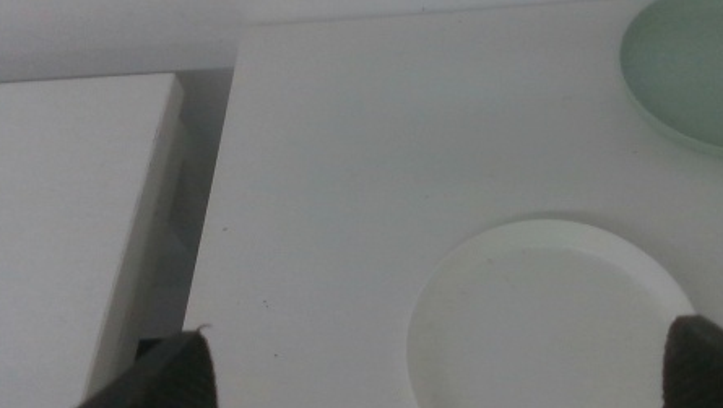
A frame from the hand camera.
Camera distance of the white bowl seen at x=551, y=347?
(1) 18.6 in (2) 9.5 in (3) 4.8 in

(1) 18.6 in

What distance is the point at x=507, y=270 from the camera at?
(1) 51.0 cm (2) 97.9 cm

(1) 51.0 cm

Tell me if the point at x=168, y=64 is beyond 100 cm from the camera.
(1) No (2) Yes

(1) No

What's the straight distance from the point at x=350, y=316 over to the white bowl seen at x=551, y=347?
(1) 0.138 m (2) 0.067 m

(1) 0.138 m

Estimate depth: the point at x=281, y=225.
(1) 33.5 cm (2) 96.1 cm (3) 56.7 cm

(3) 56.7 cm

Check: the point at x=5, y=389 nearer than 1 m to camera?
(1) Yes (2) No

(1) Yes

